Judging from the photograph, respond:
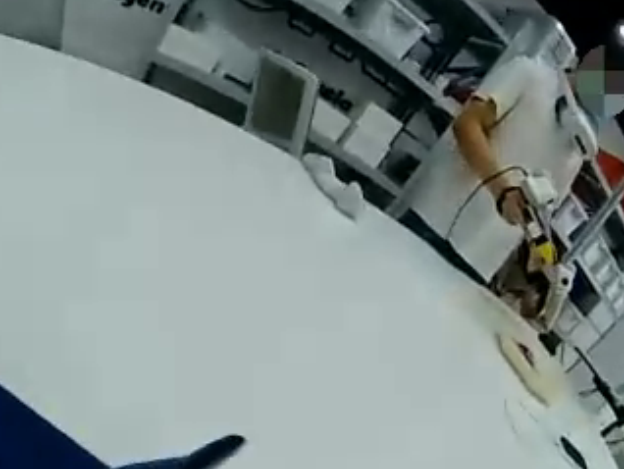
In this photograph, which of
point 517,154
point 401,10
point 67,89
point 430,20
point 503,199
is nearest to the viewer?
point 67,89

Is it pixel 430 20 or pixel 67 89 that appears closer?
pixel 67 89

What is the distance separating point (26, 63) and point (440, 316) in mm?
797

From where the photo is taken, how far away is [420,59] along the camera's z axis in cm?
253.3

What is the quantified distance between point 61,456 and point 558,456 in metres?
0.744

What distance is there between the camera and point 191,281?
1.001 ft

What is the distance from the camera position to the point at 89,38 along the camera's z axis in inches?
78.55

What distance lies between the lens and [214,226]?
0.407 m

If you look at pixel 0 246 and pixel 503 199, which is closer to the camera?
pixel 0 246

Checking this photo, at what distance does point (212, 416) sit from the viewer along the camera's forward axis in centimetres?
20.9

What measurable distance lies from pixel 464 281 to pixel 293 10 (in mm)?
1925

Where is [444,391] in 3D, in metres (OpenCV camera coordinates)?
(0.157, 0.167, 0.433)

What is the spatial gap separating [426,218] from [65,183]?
3.200 ft

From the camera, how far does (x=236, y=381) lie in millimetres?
245

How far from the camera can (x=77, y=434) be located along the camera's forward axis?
5.82 inches

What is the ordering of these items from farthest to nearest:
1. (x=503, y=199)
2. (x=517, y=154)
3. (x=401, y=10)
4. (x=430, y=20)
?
(x=430, y=20), (x=401, y=10), (x=517, y=154), (x=503, y=199)

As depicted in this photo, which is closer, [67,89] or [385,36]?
[67,89]

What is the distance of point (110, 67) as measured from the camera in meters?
2.115

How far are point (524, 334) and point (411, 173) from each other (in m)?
1.659

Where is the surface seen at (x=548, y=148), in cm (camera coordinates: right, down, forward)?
(68.3, -27.5, 103.6)

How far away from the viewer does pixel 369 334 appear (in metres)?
0.422

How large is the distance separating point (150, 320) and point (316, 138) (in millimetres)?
1897

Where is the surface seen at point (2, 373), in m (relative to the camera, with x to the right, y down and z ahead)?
(-0.142, 0.060, 0.145)
